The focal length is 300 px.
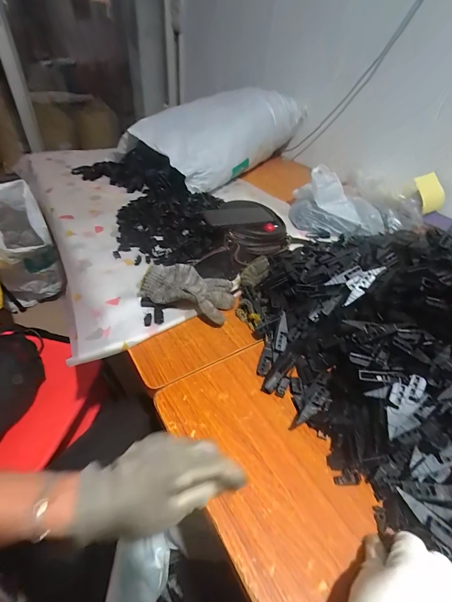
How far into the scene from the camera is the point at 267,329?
20.13 inches

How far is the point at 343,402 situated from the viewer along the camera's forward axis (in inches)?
16.78

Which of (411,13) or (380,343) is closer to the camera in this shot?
(380,343)

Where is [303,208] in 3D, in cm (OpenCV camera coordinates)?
(21.6, -25.8, 84.2)

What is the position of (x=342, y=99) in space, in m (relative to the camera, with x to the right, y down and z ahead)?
(0.413, -0.714, 1.069)

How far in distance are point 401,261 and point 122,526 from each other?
1.670ft

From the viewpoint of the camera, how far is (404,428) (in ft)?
1.163

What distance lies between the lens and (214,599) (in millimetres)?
627

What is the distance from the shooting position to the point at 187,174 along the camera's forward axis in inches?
34.95

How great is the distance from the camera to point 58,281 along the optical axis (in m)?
1.222

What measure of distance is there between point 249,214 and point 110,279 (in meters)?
0.339

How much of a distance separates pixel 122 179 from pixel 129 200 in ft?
0.438

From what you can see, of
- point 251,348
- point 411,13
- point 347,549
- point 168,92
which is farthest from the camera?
point 168,92

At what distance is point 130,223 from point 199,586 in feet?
2.759

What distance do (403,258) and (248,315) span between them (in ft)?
0.889

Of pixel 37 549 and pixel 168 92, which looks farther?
pixel 168 92

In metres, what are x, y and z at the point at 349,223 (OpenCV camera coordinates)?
(0.326, -0.206, 0.797)

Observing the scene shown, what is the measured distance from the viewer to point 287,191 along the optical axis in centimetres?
118.7

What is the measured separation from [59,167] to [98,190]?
235 millimetres

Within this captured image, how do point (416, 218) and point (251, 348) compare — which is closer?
point (251, 348)

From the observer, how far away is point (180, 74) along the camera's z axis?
181.3cm

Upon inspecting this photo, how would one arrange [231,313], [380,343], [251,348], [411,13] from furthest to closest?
[411,13] > [231,313] > [251,348] > [380,343]

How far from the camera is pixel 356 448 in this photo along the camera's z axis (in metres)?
0.360
